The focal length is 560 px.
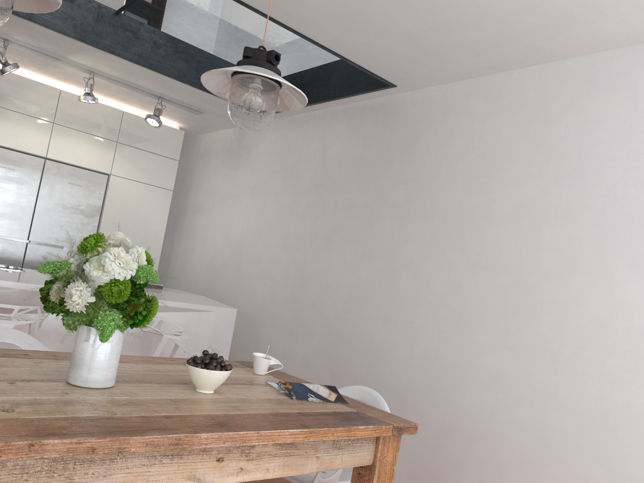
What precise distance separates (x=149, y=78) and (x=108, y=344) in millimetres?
3312

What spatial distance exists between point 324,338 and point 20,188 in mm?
2922

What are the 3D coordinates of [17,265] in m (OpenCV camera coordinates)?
(-2.58, 0.20, 4.73)

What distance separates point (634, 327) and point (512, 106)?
53.0 inches

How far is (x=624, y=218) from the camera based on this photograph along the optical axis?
8.35 ft

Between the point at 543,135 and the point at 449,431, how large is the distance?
166 cm

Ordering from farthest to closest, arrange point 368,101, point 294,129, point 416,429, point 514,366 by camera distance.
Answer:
point 294,129, point 368,101, point 514,366, point 416,429

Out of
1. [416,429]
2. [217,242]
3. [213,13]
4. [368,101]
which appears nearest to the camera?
[416,429]

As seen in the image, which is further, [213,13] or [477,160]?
[213,13]

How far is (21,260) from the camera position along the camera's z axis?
4751 millimetres

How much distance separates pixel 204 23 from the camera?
3.92 meters

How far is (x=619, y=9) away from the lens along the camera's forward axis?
7.84 ft

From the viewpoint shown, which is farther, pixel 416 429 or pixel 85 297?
pixel 416 429

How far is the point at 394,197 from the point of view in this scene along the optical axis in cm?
365

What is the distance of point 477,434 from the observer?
2.90 meters

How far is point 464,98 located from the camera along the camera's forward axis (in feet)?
11.0

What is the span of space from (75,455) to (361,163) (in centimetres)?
309

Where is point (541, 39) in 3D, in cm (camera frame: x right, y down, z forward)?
(109, -100, 275)

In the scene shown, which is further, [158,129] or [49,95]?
[158,129]

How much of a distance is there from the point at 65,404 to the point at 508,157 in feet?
8.28

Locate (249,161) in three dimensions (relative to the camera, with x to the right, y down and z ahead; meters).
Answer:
(-0.66, -0.73, 5.09)

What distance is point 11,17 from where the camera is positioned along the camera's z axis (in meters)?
3.64

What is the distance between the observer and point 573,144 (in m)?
2.80
